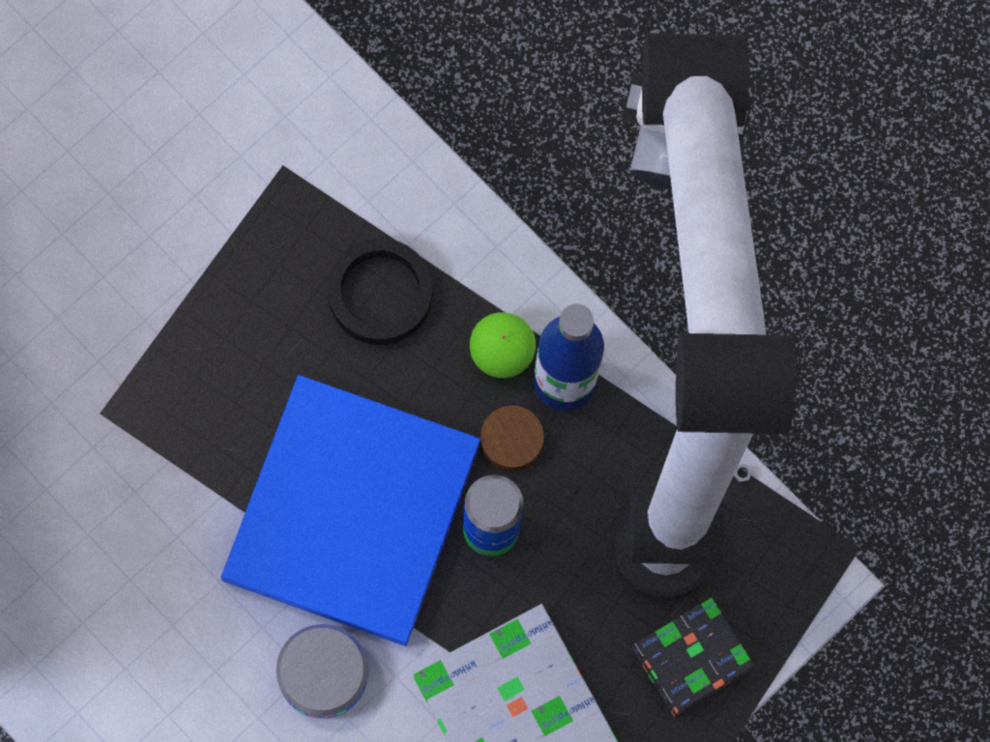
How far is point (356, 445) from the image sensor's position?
8.635ft

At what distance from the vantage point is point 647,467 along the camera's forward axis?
266.1 centimetres

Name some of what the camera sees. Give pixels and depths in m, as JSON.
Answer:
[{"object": "can", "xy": [322, 670], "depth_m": 2.574}, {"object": "cylinder", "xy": [511, 438], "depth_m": 2.643}]

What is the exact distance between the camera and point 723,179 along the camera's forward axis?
2.11m

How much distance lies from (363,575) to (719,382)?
0.71 m

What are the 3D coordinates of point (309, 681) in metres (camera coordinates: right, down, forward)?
(-0.172, 0.288, 2.571)

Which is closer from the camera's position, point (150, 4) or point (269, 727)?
point (269, 727)

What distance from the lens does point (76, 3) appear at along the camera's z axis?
2761 millimetres

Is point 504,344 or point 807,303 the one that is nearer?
point 504,344

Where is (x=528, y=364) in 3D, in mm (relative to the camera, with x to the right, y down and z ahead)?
(32, -6, 2649)

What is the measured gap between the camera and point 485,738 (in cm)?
257.4

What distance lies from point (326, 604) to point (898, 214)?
1.27 m

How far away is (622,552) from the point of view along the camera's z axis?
2605 millimetres

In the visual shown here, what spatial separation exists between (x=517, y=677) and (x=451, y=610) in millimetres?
93

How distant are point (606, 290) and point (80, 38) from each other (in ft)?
3.29

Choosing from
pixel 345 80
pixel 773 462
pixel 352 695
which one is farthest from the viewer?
pixel 773 462

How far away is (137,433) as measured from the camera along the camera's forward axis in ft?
8.72

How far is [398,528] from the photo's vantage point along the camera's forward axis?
261.4 cm
